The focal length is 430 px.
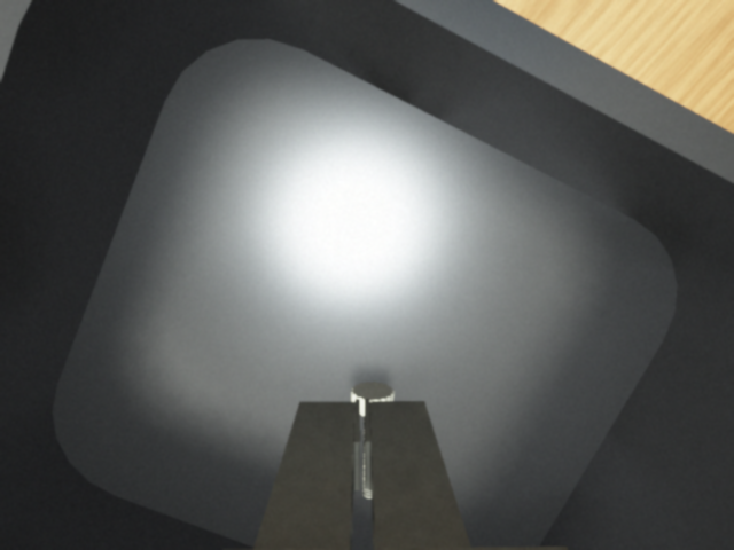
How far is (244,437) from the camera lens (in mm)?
154

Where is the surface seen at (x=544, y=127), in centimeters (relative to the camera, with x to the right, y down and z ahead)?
(4.2, -3.5, 10.3)

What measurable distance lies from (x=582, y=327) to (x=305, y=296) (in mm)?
97

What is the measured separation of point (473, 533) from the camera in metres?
0.17

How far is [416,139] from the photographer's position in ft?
0.46

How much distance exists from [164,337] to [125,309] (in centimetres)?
1.6

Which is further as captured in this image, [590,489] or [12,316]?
[590,489]

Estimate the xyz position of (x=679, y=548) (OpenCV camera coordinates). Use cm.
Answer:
(8.6, 7.5, 11.9)

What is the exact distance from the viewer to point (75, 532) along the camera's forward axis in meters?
0.14

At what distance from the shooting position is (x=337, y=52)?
0.12m

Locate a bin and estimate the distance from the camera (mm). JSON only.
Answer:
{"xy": [349, 257], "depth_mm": 145}

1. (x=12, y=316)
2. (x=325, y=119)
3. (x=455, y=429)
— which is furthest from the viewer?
(x=455, y=429)

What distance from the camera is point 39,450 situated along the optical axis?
14.4cm

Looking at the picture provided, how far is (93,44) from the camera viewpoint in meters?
0.09

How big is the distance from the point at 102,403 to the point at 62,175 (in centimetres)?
8.5

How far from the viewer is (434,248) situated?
0.14 m

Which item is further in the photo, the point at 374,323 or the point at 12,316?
the point at 374,323
